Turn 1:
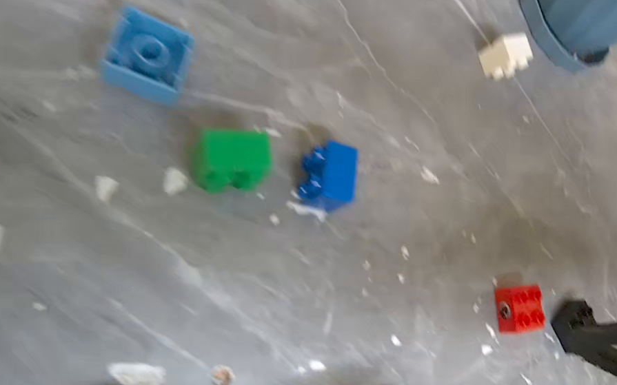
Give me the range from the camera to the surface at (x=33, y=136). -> ~250 mm
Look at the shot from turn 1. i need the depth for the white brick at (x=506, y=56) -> ~357 mm
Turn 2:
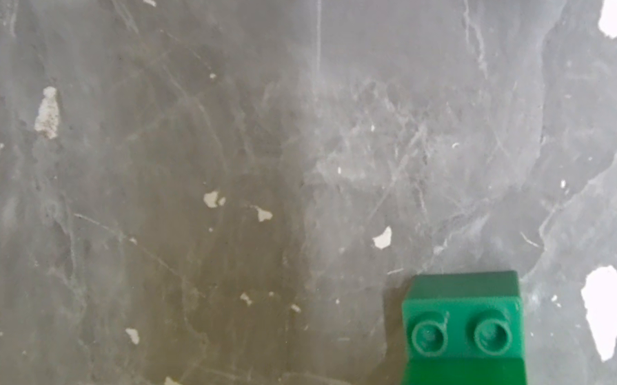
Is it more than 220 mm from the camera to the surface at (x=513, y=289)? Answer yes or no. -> no
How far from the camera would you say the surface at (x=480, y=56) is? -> ~120 mm
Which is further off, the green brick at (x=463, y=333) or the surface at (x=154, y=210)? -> the surface at (x=154, y=210)
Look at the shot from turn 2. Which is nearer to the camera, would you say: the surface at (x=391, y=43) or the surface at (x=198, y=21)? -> the surface at (x=391, y=43)
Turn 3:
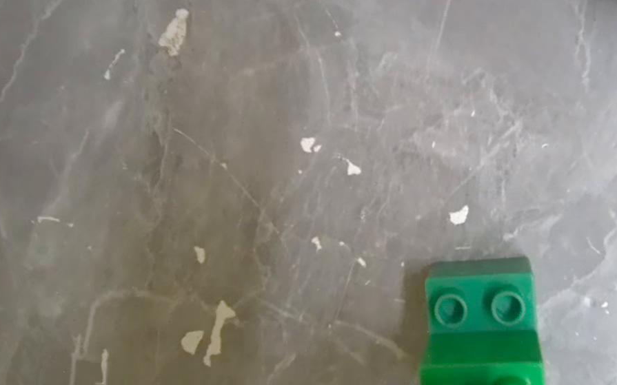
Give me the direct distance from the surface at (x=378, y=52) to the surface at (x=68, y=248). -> ~135 mm
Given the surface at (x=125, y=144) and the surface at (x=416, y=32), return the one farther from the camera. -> the surface at (x=125, y=144)
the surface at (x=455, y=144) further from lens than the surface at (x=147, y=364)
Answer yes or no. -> no
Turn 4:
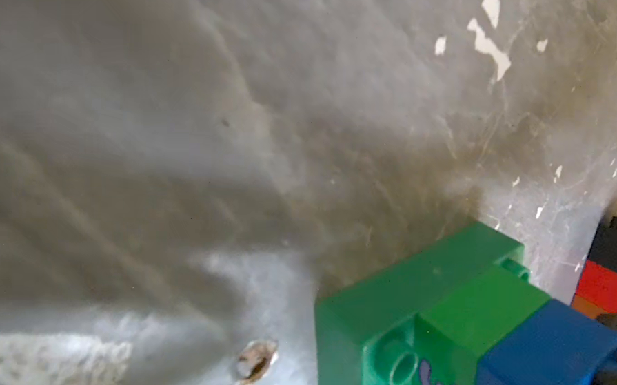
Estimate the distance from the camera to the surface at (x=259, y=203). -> ~98 mm
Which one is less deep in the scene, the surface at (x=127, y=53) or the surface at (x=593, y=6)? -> the surface at (x=127, y=53)
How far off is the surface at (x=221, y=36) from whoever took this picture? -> ~83 mm
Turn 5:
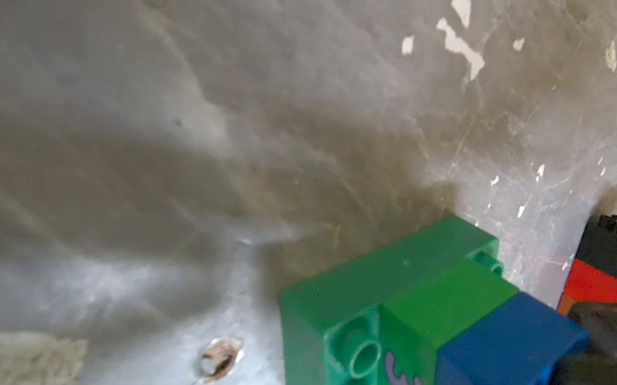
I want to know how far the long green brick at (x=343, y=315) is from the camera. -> ~110 mm
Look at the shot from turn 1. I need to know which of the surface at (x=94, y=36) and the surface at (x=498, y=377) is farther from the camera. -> the surface at (x=498, y=377)
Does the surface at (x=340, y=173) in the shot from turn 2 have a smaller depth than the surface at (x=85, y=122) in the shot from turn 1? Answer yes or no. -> yes
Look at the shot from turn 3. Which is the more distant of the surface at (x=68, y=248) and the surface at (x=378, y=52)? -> the surface at (x=68, y=248)
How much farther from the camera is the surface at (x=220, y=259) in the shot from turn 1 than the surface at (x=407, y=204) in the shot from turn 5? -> 135 mm
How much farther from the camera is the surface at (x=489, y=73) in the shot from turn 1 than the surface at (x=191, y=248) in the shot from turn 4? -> 283 mm
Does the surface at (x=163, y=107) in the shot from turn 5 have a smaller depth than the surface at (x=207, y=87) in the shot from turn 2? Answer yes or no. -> yes
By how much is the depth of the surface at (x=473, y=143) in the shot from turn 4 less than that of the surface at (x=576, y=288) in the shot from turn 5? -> 84 mm
